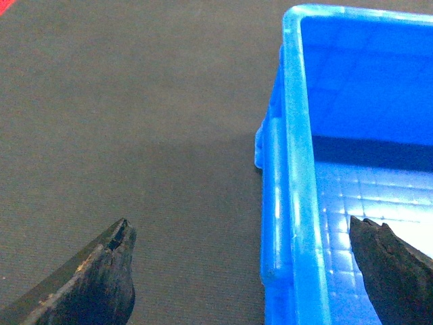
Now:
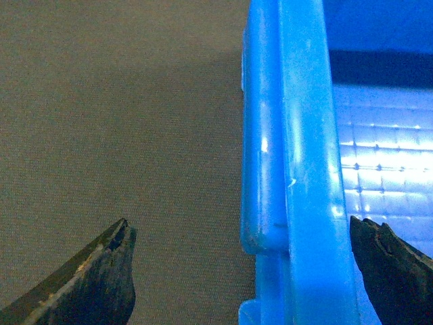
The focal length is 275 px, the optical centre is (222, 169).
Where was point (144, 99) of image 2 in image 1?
[177, 168]
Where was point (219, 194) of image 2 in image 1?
[235, 249]
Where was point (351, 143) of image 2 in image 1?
[343, 211]
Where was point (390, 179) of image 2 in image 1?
hidden
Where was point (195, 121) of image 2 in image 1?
[217, 187]
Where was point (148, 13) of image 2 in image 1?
[183, 101]
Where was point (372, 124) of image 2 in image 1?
[359, 197]
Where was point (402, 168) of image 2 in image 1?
hidden
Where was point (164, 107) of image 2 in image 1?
[192, 175]
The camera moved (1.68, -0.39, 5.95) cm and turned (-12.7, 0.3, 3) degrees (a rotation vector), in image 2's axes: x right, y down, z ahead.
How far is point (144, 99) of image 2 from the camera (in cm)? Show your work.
In image 1: (177, 168)
Lens distortion: small
Corrected for the turn = (177, 168) rotated by (12.7, -0.3, -3) degrees = (173, 108)
Parallax in x = 173 - 144 = 29 px
Pixels from centre = 173 - 222 = -49 px
Depth = (focal length · move right - pixels from centre · move ahead) / parallax = (275 · 1.68 - (-49) · 5.95) / 29 = (462 - (-291.55)) / 29 = 753.55 / 29 = 26.0 cm
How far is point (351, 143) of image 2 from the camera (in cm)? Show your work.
In image 1: (343, 211)
Lens distortion: small
Corrected for the turn = (343, 211) rotated by (12.7, -0.3, -3) degrees = (341, 143)
Parallax in x = 341 - 351 = -10 px
Pixels from centre = 341 - 222 = 119 px
Depth = (focal length · move right - pixels from centre · move ahead) / parallax = (275 · 1.68 - 119 · 5.95) / (-10) = (462 - 708.05) / (-10) = -246.05 / (-10) = 24.6 cm
